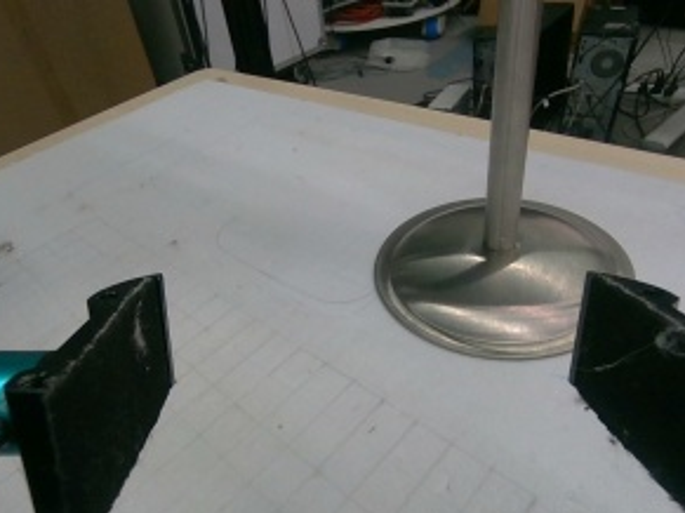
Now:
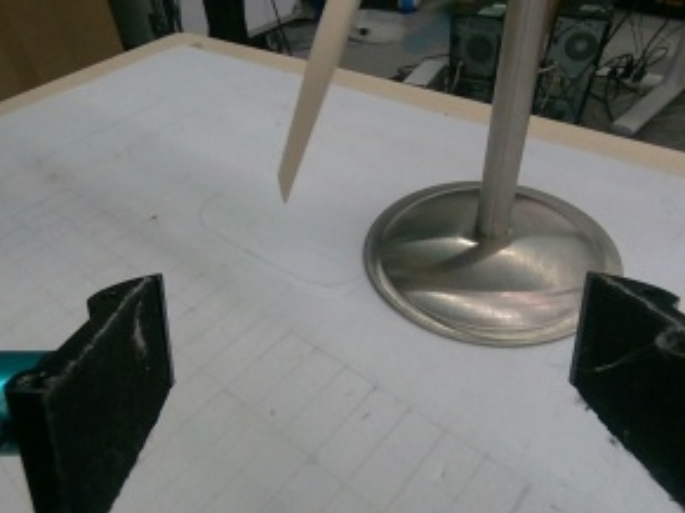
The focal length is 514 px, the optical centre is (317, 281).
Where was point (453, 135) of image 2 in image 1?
[465, 154]
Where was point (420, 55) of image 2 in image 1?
[444, 80]
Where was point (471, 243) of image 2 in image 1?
[480, 258]
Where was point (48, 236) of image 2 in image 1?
[75, 262]
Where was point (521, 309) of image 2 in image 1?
[529, 322]
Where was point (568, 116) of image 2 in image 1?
[597, 134]
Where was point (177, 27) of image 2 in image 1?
[206, 63]
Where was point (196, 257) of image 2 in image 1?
[213, 279]
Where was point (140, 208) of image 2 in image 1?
[161, 233]
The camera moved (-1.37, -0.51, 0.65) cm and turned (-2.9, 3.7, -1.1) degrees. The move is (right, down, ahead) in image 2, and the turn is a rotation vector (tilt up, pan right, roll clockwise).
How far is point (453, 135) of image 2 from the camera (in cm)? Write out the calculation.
In image 1: (465, 154)
Lens distortion: small
Without the rotation = (465, 154) rotated by (2.9, -3.7, 1.1) degrees = (434, 131)
Disparity in x = 434 - 453 = -19 px
Pixels from centre = 434 - 317 = 117 px
Depth = (focal length * move right - pixels from centre * move ahead) / disparity = (514 * (-1.37) - 117 * 0.65) / (-19) = (-704.18 - 76.05) / (-19) = -780.23 / (-19) = 41.1 cm
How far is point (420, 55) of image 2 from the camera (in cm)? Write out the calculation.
In image 1: (444, 80)
Lens distortion: small
Without the rotation = (444, 80) rotated by (2.9, -3.7, 1.1) degrees = (416, 55)
Disparity in x = 416 - 420 = -4 px, too small to triangulate
Estimated depth: about 227.7 cm
